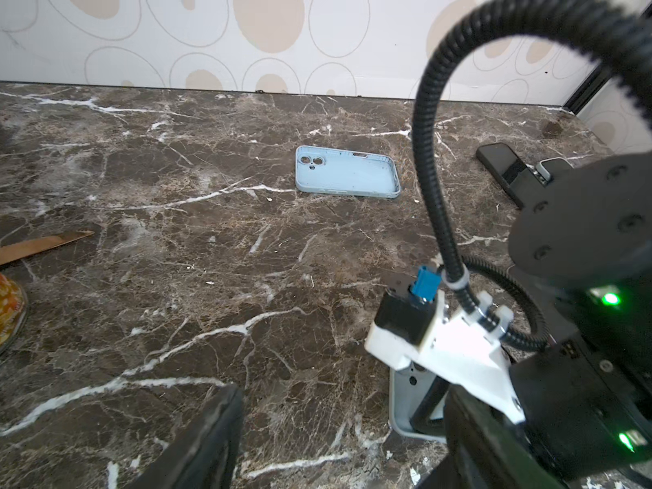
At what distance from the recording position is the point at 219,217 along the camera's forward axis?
32.9cm

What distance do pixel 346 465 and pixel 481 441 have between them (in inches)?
7.71

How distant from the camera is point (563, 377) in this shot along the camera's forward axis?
0.440ft

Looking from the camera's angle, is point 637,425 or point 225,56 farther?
point 225,56

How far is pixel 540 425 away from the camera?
135 millimetres

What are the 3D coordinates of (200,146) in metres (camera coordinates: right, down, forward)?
(-0.169, -0.125, 0.384)

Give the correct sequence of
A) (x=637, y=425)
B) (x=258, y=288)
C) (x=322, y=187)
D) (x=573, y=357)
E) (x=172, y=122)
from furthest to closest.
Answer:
(x=172, y=122) → (x=322, y=187) → (x=258, y=288) → (x=573, y=357) → (x=637, y=425)

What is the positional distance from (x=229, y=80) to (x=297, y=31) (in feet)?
0.45

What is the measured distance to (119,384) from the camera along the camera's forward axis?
0.762 feet

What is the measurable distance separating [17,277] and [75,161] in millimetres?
142

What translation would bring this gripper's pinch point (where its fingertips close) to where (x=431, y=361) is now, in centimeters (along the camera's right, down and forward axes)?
(5.5, 1.2, 5.9)

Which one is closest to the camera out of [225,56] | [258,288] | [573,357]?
[573,357]

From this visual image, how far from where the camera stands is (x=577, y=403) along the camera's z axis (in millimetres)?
126

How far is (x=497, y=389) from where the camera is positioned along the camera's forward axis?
0.482 feet

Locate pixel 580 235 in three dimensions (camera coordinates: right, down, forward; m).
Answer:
(0.096, -0.003, 0.098)

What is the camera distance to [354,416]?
24.0 centimetres

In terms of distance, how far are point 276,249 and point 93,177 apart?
0.23m

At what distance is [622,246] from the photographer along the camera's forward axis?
3.29 inches

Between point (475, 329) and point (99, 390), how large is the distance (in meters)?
0.28

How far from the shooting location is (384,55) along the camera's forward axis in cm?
50.2

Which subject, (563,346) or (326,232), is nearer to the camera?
(563,346)

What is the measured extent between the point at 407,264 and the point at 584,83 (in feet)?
2.40

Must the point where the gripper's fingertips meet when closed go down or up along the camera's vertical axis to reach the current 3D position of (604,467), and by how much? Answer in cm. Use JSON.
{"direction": "down", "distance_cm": 4.8}

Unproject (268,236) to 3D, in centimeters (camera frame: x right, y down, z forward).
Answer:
(-6.6, -0.9, 32.4)

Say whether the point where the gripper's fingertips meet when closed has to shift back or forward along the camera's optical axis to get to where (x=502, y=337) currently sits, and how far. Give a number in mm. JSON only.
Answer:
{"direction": "forward", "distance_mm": 56}

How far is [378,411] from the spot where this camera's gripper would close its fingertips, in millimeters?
180

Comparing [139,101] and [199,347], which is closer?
[199,347]
